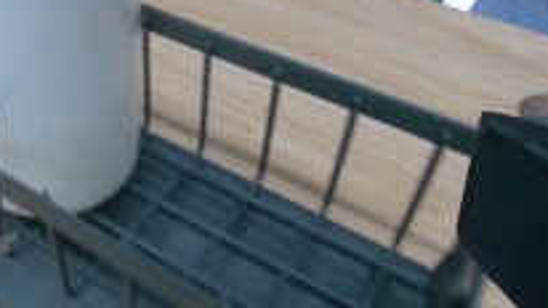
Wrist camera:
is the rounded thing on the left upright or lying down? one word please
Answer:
upright
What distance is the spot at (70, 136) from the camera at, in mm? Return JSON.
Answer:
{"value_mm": 173}
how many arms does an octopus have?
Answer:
eight
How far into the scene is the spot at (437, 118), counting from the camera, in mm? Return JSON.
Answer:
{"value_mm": 181}
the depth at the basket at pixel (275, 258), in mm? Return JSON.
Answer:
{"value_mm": 218}
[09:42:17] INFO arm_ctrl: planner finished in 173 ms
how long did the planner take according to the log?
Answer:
173 ms
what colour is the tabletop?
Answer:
light brown
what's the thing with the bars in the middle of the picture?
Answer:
a dark basket or rack
